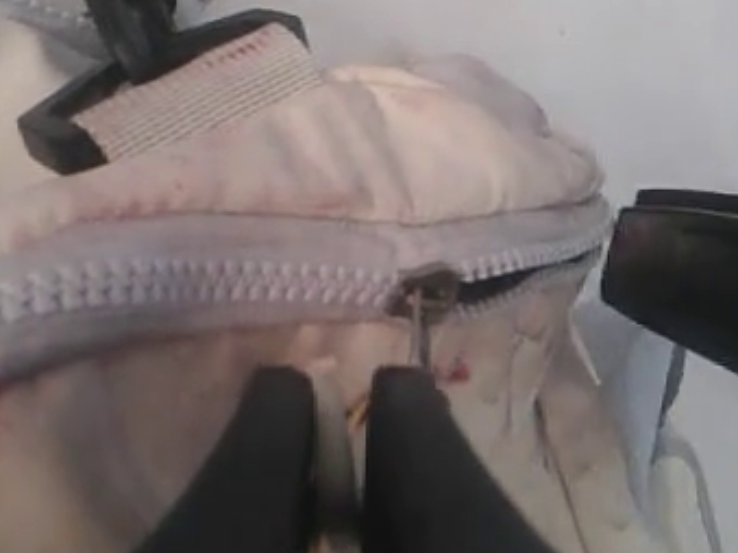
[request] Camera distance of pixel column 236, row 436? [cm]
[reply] Around 10.0 centimetres.
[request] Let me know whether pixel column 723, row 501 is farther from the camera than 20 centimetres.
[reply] yes
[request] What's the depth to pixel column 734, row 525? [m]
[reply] Roughly 0.460 metres from the viewpoint.
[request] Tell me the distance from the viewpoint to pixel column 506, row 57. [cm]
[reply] About 43.9 centimetres from the camera.
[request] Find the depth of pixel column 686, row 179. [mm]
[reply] Depth: 503 millimetres.
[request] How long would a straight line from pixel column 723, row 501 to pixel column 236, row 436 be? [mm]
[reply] Approximately 399 millimetres.
